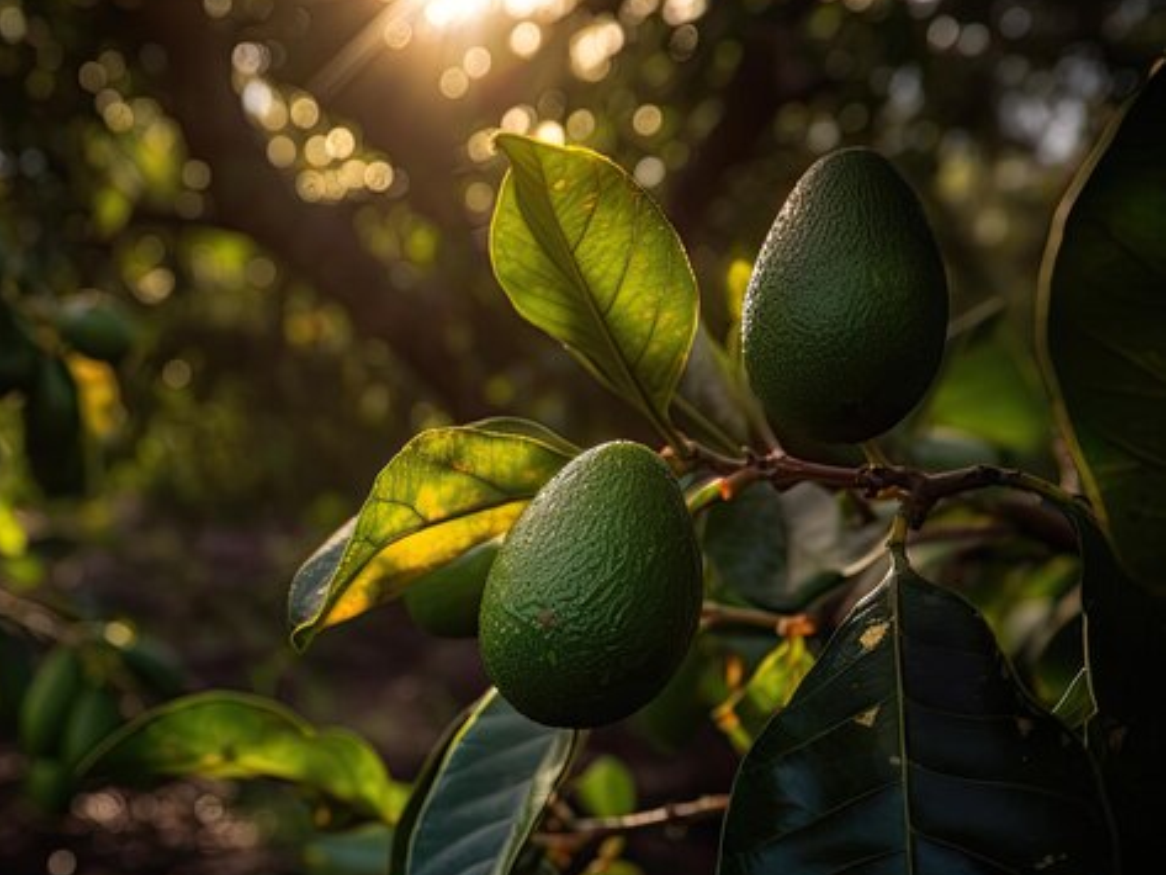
Query: Between the yellow-green leaf @ [597, 269] and the green avocado @ [846, 304], how far is it (inches)? Round it. Just the number.
Result: 3
Query: Find the depth of the yellow-green leaf @ [597, 269]. [inches] Round it. Just the number.
Result: 22
Query: how far the spot at [844, 738] from the fruit stem @ [878, 481]
[inches] Round it. Just the number.
Result: 4
Query: Estimate, in the real 3D scene, the distance from the spot at [610, 348] to the spot at [1083, 415]. [inches] Round it. Just the number.
Result: 7
Query: At what distance from the camera does the green avocado @ [846, 304] appear (inches)? Round it. Just the number.
Result: 20
Query: How much distance separates the camera from the fruit stem @ [878, 481] (inches)? Round it. Just the number.
Result: 21
Query: distance camera the spot at [844, 738]
[inches] Round it. Just the number.
Result: 20
